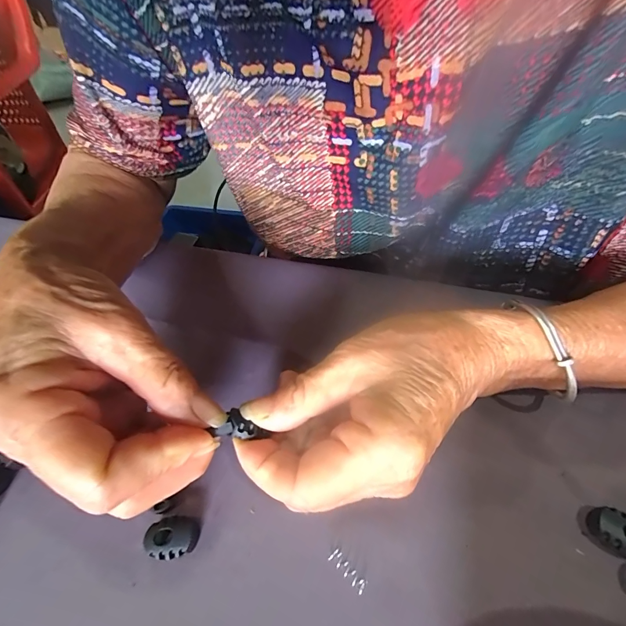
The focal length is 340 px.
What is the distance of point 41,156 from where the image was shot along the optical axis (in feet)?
2.521

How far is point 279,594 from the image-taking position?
0.136 metres

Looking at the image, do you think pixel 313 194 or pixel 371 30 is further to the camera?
pixel 313 194

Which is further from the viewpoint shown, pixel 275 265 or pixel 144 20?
pixel 275 265

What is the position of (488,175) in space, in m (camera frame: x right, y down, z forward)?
(0.090, -0.069, 0.178)

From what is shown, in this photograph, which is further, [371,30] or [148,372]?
[371,30]

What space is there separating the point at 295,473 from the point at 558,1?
0.675ft

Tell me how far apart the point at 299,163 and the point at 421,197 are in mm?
80

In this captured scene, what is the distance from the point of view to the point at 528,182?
0.177 meters

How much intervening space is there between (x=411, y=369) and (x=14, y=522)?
0.673 feet

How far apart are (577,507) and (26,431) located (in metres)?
0.224

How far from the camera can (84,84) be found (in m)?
0.209

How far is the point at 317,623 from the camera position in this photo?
0.421ft

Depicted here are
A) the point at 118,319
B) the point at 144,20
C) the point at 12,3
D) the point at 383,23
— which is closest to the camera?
the point at 118,319

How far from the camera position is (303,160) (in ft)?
0.735

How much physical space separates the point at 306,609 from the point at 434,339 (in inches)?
4.91

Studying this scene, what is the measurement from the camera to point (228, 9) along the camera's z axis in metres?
0.174

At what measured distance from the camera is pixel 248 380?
19.6 centimetres

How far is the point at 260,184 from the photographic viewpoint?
0.258 metres

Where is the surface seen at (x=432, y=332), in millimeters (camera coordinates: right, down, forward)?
(51, 9, 142)

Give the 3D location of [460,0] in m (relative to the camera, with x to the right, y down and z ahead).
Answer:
(0.056, -0.118, 0.137)

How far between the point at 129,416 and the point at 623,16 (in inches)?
9.73

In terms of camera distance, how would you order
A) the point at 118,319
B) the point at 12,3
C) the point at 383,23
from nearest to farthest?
the point at 118,319
the point at 383,23
the point at 12,3
